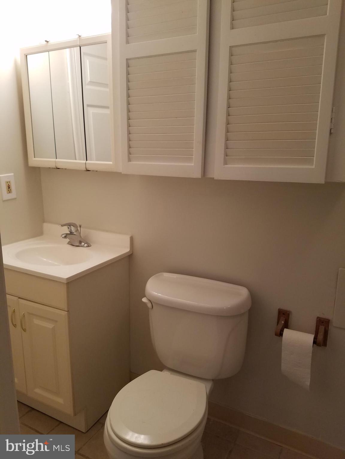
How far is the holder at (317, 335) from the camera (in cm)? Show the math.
Opposite edges: (276, 323), (328, 334)
Actual size ≈ 22.0 cm
Apparent size = √((328 - 276)² + (334 - 323)²) = 53 px
Focal length ≈ 350 px
Depth = focal length × actual size / apparent size = 350 × 22.0 / 53 = 145.3 cm
